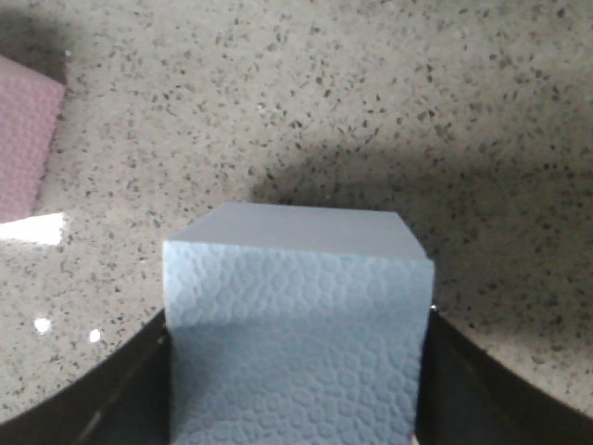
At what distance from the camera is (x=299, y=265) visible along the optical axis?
99mm

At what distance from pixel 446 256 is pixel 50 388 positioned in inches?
7.16

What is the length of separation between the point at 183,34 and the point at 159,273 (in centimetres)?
9.2

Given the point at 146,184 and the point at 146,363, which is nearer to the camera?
the point at 146,363

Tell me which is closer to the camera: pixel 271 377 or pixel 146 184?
pixel 271 377

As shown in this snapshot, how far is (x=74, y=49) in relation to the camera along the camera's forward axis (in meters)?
0.180

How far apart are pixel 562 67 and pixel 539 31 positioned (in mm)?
13

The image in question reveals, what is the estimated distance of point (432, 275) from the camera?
0.097m

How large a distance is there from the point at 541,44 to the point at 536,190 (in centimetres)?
4.5

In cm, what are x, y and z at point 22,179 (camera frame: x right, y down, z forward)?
(-10.7, -1.3, 18.2)

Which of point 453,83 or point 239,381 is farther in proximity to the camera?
point 453,83

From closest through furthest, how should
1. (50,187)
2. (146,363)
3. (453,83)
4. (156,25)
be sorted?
(146,363) → (453,83) → (156,25) → (50,187)

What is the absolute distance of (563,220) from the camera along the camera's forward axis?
145 mm

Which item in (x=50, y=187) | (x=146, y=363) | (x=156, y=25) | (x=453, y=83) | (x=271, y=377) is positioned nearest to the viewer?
(x=146, y=363)

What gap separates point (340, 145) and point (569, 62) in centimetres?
7.3

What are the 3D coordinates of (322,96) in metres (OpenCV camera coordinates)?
(0.010, -0.040, 0.159)

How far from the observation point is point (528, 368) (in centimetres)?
15.4

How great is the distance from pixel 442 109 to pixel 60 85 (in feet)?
0.475

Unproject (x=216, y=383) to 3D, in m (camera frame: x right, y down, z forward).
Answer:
(-0.018, 0.040, 0.106)

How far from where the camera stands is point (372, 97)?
0.155 meters

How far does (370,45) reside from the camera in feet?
0.502

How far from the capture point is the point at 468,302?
0.156 meters

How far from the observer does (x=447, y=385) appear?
87 millimetres
